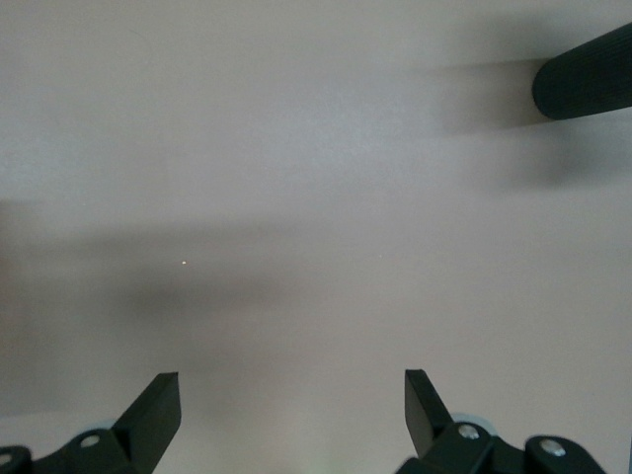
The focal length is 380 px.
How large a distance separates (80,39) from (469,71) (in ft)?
1.875

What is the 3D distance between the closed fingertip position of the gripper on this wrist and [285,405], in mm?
540

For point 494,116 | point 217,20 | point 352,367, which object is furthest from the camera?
point 352,367

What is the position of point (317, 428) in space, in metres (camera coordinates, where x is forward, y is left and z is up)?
(0.663, 0.002, -0.330)

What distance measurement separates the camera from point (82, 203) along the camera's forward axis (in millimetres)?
578

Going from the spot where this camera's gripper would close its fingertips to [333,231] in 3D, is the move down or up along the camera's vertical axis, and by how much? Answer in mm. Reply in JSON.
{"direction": "up", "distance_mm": 71}

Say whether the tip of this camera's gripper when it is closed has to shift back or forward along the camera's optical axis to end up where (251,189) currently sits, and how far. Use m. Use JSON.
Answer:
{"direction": "forward", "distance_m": 0.424}

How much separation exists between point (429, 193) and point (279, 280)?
0.275 metres

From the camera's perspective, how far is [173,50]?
0.549 m

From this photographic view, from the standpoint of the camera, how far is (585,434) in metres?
0.695

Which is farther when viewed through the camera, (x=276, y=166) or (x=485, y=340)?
(x=485, y=340)

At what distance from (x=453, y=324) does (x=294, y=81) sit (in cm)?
46.8

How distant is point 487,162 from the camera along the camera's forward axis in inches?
23.69

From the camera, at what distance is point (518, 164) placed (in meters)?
0.605

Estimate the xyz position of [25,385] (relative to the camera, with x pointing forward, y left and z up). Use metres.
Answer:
(0.620, 0.480, -0.241)

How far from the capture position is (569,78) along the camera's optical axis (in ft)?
1.664

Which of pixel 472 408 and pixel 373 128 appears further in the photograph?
pixel 472 408

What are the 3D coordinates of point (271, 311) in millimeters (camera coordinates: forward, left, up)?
(623, 77, -119)

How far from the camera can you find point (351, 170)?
1.943ft

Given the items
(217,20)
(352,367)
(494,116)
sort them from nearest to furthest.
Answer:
(217,20), (494,116), (352,367)

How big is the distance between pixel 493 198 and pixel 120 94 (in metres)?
0.592

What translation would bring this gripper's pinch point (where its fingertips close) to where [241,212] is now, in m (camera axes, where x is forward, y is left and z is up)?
(0.430, 0.109, 0.100)

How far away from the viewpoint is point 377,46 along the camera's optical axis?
1.850 feet

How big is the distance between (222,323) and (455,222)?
41.1 centimetres

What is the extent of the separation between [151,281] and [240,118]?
0.953 feet

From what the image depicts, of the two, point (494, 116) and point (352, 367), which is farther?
point (352, 367)

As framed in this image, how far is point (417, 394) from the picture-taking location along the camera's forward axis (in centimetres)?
13.2
